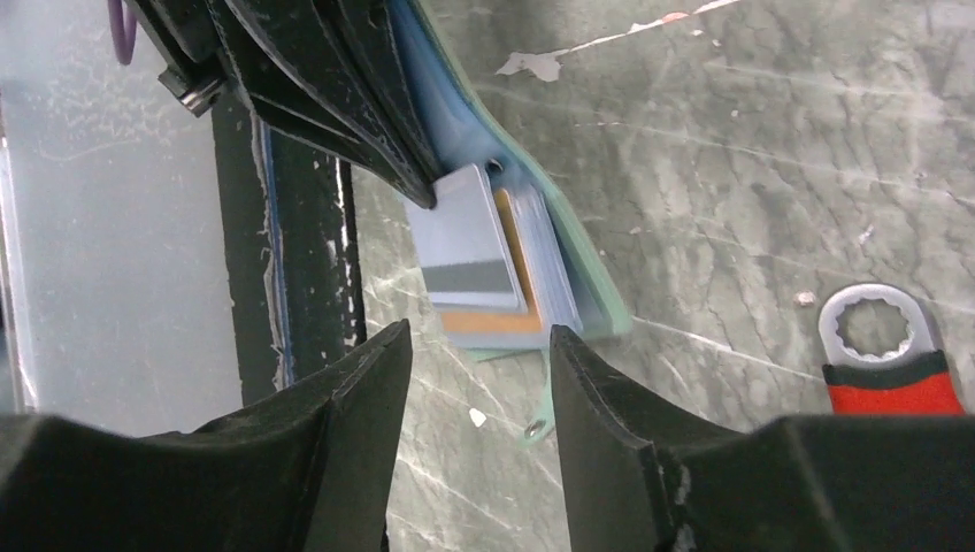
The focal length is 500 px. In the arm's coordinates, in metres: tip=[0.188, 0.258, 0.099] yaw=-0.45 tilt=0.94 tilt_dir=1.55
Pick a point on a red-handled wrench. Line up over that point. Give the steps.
Red-handled wrench: at (895, 382)
Spot straight below the gripper: (536, 320)
Gap right in the image ≈ 0.112 m
Gap up in the image ≈ -0.018 m
Image right, in the arm's axes = (cos(yaw), sin(yaw)) = (cos(-0.45), sin(-0.45)) = (0.900, -0.435)
Image up, in the arm's axes = (-sin(yaw), cos(yaw)) = (0.435, 0.900)
Move = gap right × image right + gap up × image up = 0.112 × (0.900, -0.435) + (-0.018) × (0.435, 0.900) = (0.093, -0.065) m
New position = tip + move = (0.188, 0.258) + (0.093, -0.065) = (0.281, 0.193) m
Distance to move = √(0.093² + (-0.065)²) = 0.113 m
Already lined up (within 0.02 m)? 0.113 ≥ 0.02, so no
